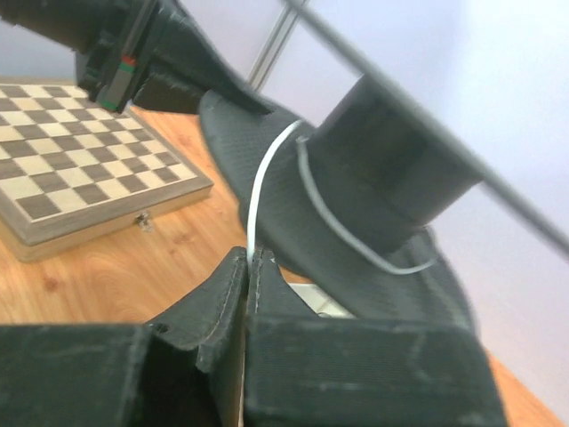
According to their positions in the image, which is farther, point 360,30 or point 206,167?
point 360,30

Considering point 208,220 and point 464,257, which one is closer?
point 208,220

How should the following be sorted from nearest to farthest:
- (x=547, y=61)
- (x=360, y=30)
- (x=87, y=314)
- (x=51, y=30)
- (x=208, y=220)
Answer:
1. (x=51, y=30)
2. (x=87, y=314)
3. (x=208, y=220)
4. (x=547, y=61)
5. (x=360, y=30)

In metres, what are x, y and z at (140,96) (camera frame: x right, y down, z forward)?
(-0.075, -0.061, 0.193)

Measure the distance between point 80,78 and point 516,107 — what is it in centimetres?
64.3

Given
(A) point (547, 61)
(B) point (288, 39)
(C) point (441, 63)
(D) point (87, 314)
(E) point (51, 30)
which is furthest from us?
(B) point (288, 39)

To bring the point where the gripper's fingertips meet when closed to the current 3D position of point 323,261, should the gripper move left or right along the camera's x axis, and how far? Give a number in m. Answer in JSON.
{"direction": "right", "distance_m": 0.030}

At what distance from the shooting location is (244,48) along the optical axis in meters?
0.809

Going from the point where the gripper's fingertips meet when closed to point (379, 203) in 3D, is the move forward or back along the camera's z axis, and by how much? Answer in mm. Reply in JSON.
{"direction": "forward", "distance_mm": 40}

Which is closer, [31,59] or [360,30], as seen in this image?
[31,59]

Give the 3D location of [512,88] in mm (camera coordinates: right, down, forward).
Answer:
(358, -197, 617)

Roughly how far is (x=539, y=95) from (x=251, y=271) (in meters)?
0.656

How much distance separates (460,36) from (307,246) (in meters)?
0.655

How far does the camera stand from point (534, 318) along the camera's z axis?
24.92 inches

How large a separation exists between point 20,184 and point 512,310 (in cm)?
72.6

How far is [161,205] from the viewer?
0.479m

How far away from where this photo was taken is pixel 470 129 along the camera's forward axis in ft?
2.160

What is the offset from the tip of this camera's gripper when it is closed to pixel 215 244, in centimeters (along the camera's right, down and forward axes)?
(-7.7, 2.4, 35.5)

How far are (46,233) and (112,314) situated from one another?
9.8 centimetres

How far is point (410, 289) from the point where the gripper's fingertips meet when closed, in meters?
0.089

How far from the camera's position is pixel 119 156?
1.620 ft

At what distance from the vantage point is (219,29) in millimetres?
737

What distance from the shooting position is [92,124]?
1.689ft

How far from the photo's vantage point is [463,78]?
656 mm

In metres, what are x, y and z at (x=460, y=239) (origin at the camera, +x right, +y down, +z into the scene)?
(0.306, 0.046, 0.686)

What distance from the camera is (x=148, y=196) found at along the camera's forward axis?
468 millimetres

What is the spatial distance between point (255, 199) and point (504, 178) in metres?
0.617
